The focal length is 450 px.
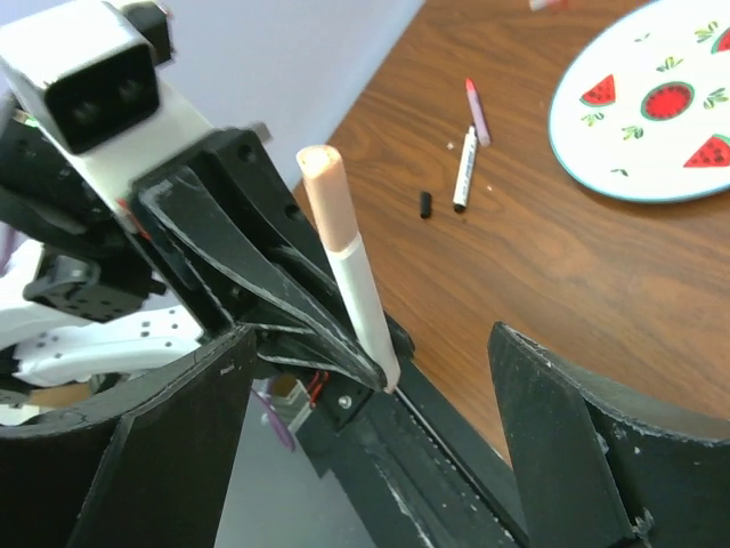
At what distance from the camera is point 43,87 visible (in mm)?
139

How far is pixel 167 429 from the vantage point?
0.285ft

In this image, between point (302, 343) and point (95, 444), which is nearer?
point (95, 444)

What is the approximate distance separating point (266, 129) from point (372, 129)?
447 millimetres

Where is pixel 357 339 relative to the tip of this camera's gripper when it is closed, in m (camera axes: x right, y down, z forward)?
(-0.005, 0.006, 0.036)

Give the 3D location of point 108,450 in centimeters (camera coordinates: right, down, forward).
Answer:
(-4.1, 2.6, 6.8)

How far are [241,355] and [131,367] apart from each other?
0.368 m

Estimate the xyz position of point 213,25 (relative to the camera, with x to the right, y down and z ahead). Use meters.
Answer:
(-0.203, -0.323, 0.562)

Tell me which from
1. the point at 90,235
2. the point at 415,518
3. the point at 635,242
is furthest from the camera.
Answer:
the point at 415,518

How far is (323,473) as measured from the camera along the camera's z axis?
19.08 inches

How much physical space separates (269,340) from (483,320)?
264 millimetres

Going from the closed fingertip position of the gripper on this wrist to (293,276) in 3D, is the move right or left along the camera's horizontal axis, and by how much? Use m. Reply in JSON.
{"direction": "left", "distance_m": 0.035}

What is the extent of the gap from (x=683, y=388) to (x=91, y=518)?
0.369 metres

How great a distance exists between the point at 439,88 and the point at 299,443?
47.3 centimetres

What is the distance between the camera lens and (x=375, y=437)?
461 millimetres

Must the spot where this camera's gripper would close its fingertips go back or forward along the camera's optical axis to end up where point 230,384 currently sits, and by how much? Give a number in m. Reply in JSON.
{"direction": "back", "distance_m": 0.026}

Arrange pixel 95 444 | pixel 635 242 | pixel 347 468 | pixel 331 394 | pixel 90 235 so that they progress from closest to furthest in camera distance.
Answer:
pixel 95 444
pixel 90 235
pixel 635 242
pixel 347 468
pixel 331 394

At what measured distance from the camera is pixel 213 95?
23.79 inches

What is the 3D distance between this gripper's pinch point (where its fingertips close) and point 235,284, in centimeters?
8.6

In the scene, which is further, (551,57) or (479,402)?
(551,57)

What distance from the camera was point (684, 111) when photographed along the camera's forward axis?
37.2cm

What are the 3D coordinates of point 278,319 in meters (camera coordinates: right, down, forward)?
(-0.043, 0.017, 0.204)

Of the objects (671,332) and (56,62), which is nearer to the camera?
(56,62)

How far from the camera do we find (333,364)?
200 mm

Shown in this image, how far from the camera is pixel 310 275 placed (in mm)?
197

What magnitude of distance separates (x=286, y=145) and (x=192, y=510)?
0.656 meters

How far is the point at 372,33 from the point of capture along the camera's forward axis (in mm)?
669
